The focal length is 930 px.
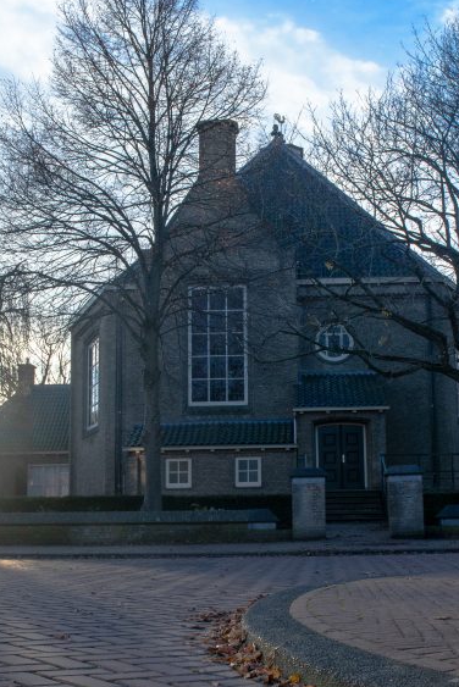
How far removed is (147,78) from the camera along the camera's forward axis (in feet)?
78.7

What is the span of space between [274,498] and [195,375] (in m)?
7.41

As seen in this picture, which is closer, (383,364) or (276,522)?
(276,522)

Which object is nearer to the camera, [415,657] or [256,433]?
[415,657]

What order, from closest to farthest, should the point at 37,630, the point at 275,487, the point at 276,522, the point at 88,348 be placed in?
1. the point at 37,630
2. the point at 276,522
3. the point at 275,487
4. the point at 88,348

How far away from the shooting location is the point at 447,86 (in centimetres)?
2135

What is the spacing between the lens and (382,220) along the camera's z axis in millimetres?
21914

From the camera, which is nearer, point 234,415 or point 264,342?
point 264,342

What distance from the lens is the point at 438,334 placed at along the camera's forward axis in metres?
23.4

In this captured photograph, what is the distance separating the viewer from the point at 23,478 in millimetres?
45558

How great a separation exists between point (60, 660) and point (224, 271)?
62.1ft

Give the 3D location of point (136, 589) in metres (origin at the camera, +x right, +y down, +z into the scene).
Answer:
(-1.12, 2.96, 11.05)

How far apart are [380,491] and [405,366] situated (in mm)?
5223

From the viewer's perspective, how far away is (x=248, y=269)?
24279mm

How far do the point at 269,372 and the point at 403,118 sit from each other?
13.0 metres

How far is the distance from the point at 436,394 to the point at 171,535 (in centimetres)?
1531

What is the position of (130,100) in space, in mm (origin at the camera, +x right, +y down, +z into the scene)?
(-2440, -5996, 23667)

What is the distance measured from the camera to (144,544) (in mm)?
21101

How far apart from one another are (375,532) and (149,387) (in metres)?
7.69

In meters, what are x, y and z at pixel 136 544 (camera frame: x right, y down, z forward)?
(-2.13, 4.61, 21.13)

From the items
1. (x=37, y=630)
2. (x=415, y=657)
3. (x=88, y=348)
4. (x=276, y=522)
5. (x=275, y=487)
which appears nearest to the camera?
(x=415, y=657)

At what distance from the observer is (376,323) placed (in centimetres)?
3355

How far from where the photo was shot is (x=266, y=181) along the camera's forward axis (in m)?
25.1
